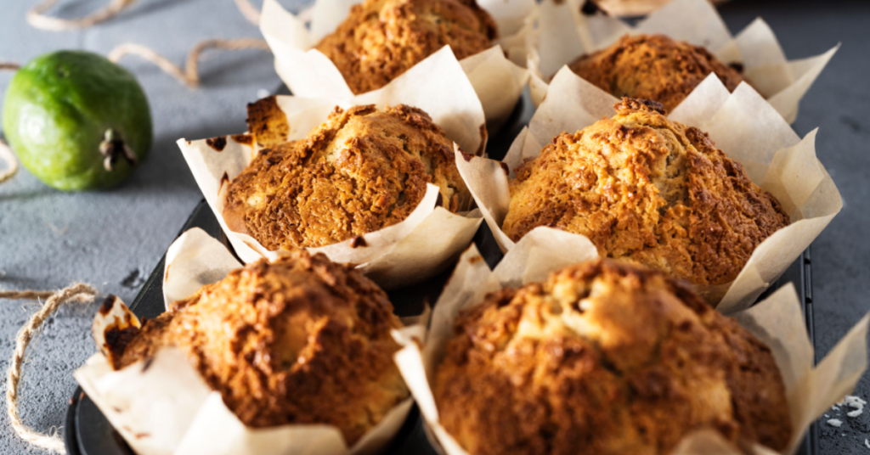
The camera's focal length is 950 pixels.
Between the muffin seen at (285, 344) and the parchment paper liner seen at (730, 136), the one more in the foreground is the muffin.
Based on the photo, the length of the muffin seen at (285, 344) is estimated at 6.6 cm.
Taking its longest dimension, the parchment paper liner seen at (730, 136) measures about 11.6 cm.
